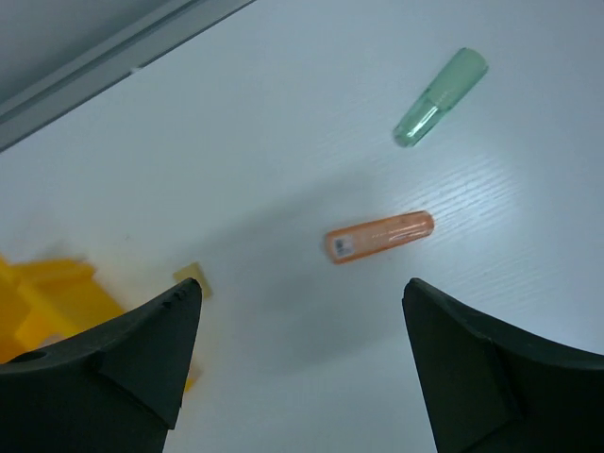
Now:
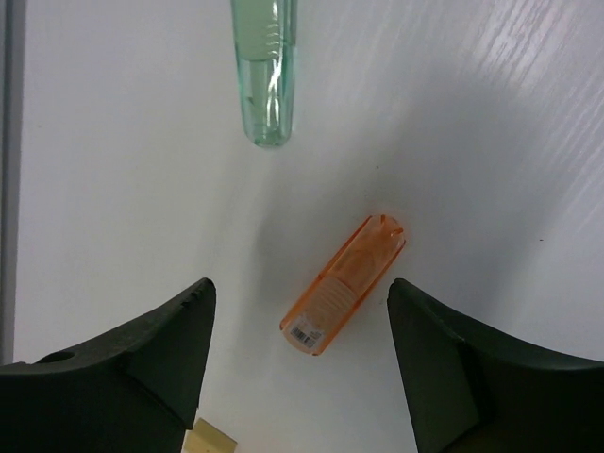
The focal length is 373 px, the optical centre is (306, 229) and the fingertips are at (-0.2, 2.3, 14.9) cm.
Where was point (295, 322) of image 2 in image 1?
[342, 236]
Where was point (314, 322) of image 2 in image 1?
[354, 243]
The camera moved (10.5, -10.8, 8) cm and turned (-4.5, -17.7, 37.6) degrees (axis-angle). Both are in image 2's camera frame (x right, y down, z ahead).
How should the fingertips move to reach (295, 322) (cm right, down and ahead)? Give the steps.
In image 1: (342, 236)
Lens distortion: small
With the camera's turn undone = (342, 236) rotated by (4.5, 17.7, -37.6) degrees = (444, 144)
Parallax in y = 144 - 322 = -178 px
Pixels from centre = 144 - 229 = -85 px
Depth = (focal length * move down - pixels from centre * move ahead) / parallax = (373 * (-10.8) - (-85) * 8) / (-178) = (-4028.4 - (-680)) / (-178) = -3348.4 / (-178) = 18.8 cm
Right of the camera = (x - centre x) * depth / focal length = (295 - 306) * 18.8 / 373 = -0.6 cm
Down from the camera = (y - centre y) * depth / focal length = (322 - 229) * 18.8 / 373 = 4.7 cm
From the fingertips = (right, down, depth) - fingertips = (-0.6, 4.7, 18.8) - (-0.2, 2.3, 14.9) = (-0.4, 2.4, 3.9) cm
If I closed now, would that point be between the fingertips? no
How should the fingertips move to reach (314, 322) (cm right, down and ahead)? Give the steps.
In image 1: (354, 243)
Lens distortion: small
With the camera's turn undone = (354, 243) rotated by (4.5, 17.7, -37.6) degrees = (460, 141)
Parallax in y = 141 - 322 = -181 px
Pixels from centre = 141 - 229 = -88 px
Depth = (focal length * move down - pixels from centre * move ahead) / parallax = (373 * (-10.8) - (-88) * 8) / (-181) = (-4028.4 - (-704)) / (-181) = -3324.4 / (-181) = 18.4 cm
Right of the camera = (x - centre x) * depth / focal length = (314 - 306) * 18.4 / 373 = 0.4 cm
Down from the camera = (y - centre y) * depth / focal length = (322 - 229) * 18.4 / 373 = 4.6 cm
From the fingertips = (right, down, depth) - fingertips = (0.4, 4.6, 18.4) - (-0.2, 2.3, 14.9) = (0.6, 2.3, 3.5) cm
If I closed now, would that point be between the fingertips? no
